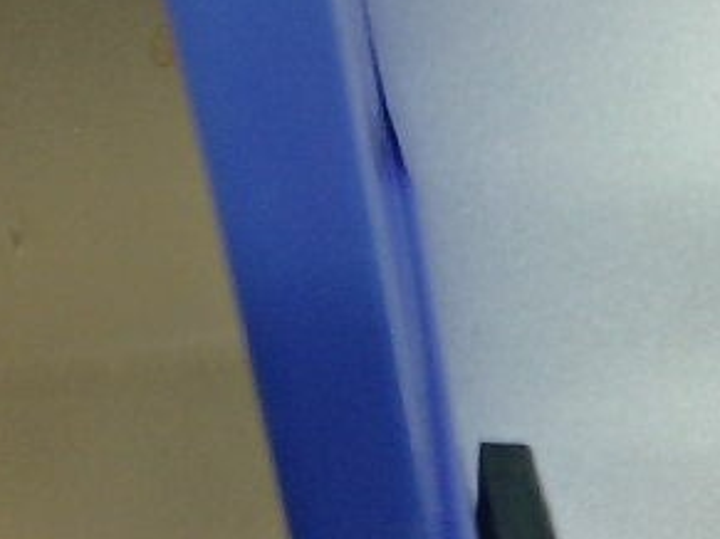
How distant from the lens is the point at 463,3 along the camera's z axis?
22.5 cm

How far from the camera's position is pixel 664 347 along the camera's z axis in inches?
9.79

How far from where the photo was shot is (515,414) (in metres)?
0.255

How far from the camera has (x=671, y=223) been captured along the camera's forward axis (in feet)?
0.784

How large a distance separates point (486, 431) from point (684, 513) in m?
0.046

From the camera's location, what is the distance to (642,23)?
8.83 inches

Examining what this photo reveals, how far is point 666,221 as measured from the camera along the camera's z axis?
0.784 ft

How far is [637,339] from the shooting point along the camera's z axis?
0.249 metres

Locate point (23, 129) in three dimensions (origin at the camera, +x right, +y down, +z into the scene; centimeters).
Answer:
(-6.9, -2.9, 23.3)

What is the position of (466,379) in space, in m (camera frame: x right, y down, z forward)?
(0.023, 0.024, 0.252)

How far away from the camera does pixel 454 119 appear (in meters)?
0.233

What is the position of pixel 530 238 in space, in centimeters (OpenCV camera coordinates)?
(3.6, -0.7, 24.2)

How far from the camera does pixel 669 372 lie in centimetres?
25.1
